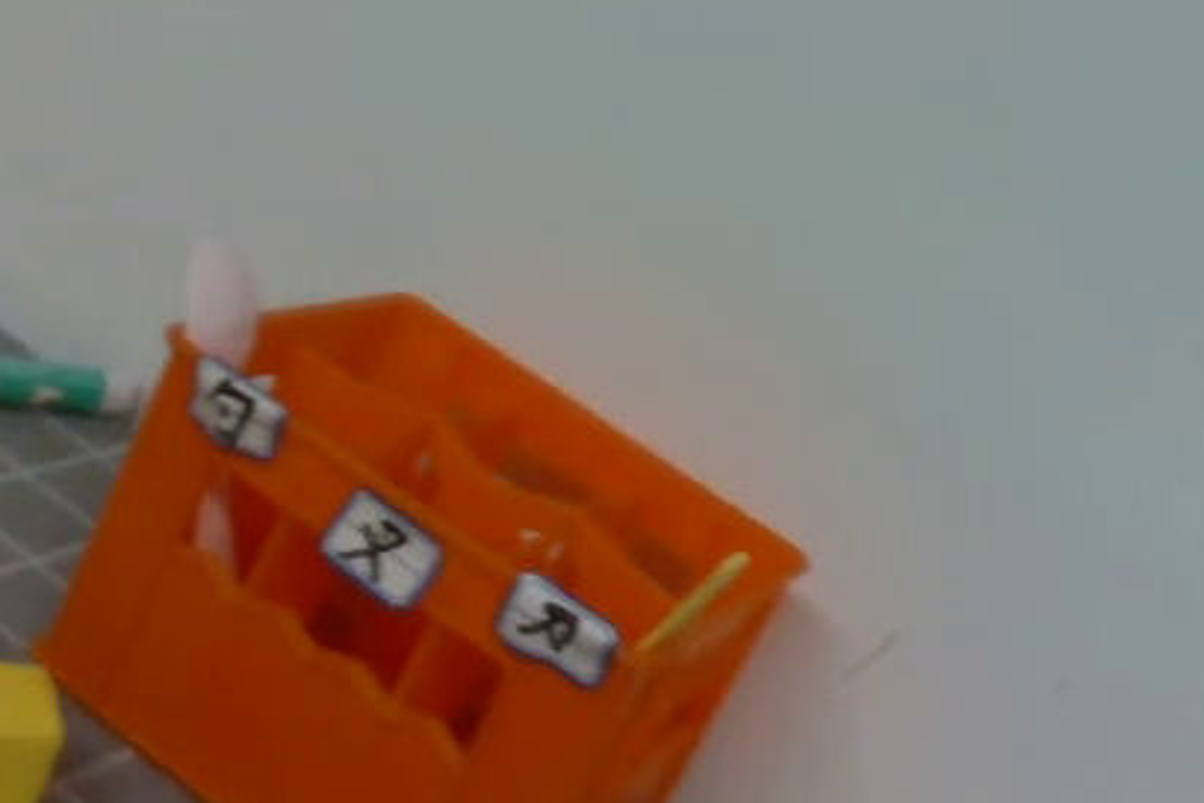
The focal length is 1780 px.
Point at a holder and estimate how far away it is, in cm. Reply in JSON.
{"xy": [370, 621], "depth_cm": 57.4}
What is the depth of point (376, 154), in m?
0.713
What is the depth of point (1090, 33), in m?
0.620
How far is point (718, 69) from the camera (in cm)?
66.5
